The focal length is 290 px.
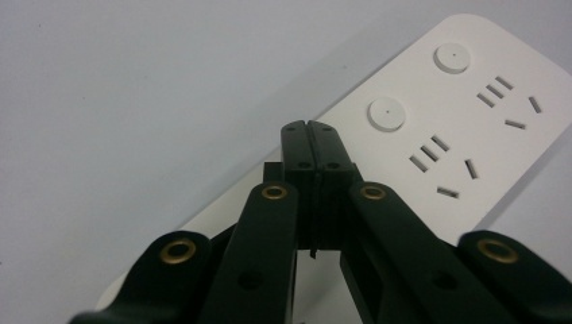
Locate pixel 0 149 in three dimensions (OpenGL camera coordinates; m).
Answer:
(-0.146, 0.007, -0.149)

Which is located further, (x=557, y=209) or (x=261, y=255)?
(x=557, y=209)

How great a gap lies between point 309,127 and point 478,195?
0.217 ft

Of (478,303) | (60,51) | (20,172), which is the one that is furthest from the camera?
(60,51)

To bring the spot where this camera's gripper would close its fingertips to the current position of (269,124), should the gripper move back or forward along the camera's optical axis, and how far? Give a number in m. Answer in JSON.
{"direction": "forward", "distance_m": 0.044}

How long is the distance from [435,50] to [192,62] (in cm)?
12.6

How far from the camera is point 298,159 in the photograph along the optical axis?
0.286 feet

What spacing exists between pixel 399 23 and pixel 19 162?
221 millimetres

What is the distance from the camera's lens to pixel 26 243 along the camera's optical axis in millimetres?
132

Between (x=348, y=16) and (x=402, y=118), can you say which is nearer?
(x=402, y=118)

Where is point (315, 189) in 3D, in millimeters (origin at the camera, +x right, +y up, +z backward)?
(8, -8, -83)

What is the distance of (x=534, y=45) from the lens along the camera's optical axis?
0.168 metres

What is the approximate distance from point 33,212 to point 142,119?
0.215ft

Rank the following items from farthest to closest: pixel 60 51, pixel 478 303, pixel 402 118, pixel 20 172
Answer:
pixel 60 51, pixel 20 172, pixel 402 118, pixel 478 303

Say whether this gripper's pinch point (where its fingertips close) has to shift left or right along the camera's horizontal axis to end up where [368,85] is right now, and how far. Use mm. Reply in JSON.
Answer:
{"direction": "right", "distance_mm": 30}

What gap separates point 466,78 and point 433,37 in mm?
25

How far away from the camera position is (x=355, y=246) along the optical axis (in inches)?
2.91

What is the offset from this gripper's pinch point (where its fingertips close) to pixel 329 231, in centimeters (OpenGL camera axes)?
(0.8, -2.5, 2.2)

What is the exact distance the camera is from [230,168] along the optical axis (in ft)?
0.470

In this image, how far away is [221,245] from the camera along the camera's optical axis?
0.069 m

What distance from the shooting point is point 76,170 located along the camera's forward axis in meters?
0.144

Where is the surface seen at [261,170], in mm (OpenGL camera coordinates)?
(-9, -3, -101)

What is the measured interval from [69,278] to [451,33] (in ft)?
0.661

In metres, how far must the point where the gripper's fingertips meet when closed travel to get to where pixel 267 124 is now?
0.048

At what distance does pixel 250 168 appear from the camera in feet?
0.469

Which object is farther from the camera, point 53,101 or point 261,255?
point 53,101

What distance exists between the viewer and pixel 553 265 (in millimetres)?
125
